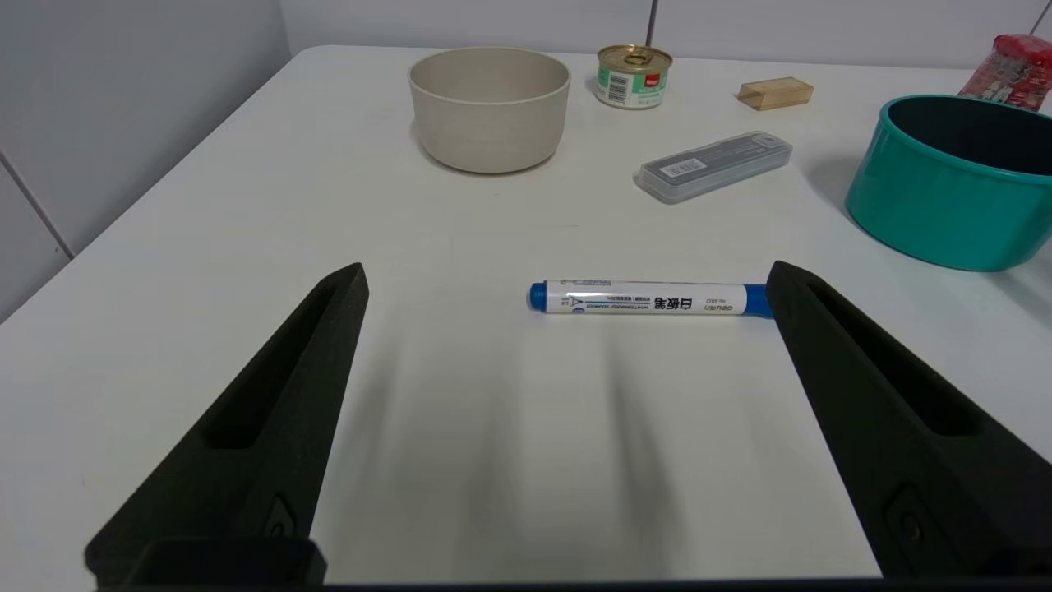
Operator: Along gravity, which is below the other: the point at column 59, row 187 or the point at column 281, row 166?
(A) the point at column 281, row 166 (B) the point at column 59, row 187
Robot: A
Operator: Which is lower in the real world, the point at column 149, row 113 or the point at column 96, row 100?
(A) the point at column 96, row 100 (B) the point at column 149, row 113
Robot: B
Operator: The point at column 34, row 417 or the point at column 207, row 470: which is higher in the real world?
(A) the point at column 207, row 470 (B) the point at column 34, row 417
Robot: A
